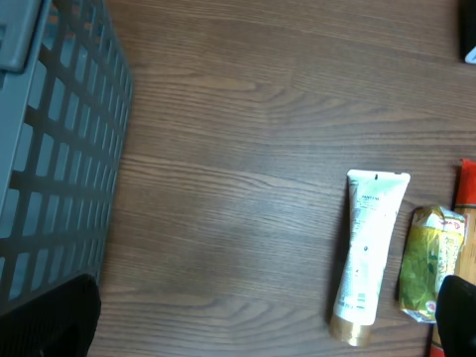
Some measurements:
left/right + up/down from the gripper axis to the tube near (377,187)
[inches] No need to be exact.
6 to the right, 4 down
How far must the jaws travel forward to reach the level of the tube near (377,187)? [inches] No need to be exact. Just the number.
11
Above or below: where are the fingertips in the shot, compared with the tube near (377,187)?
below
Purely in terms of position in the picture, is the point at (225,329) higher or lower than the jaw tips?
lower
